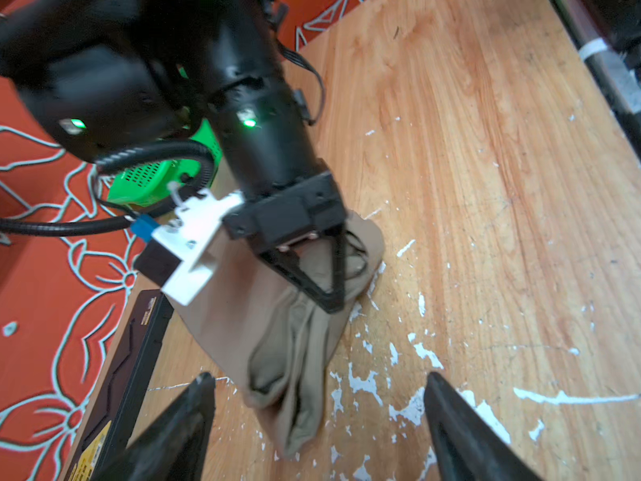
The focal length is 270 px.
If you measured straight from the surface at [521, 158] to the surface at [41, 319] with a ruler, what would you get, in cm? Roughly is fine. Number only.

69

Depth of the surface at [521, 158] from the viewer, in cm? Roughly is fine. Number only.

20

At what distance from the camera does the surface at [428, 59] appear, in cm? Roughly is fine. Number only.

30

What's the depth of the surface at [41, 319] in this frame, in cm? Roughly is fine. Number only.

45

What is the depth value of the surface at [456, 70], in cm? Roughly is fine. Number only.

27

What is the distance between the surface at [456, 70] and the surface at [428, 59], measured point to point, in cm? Roughly is fine. Number only.

4

Checking: how far is the surface at [434, 290] from my camera right now, in cm? Roughly is fine. Number only.

20

what is distance between the surface at [44, 22] and the surface at [278, 386]
I need it in cm. Roughly is fine. Number only.

24

